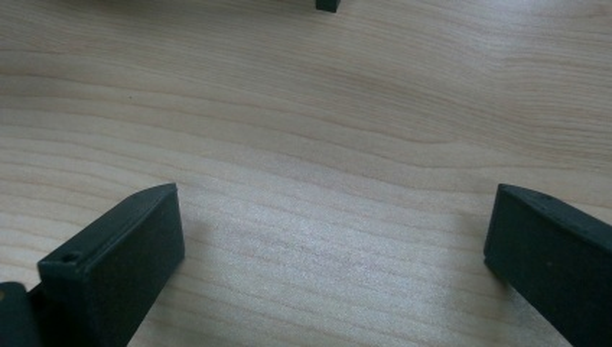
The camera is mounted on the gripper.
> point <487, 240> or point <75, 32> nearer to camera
point <487, 240>
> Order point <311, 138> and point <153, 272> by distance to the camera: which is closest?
point <153, 272>
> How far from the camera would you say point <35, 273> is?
0.091 metres
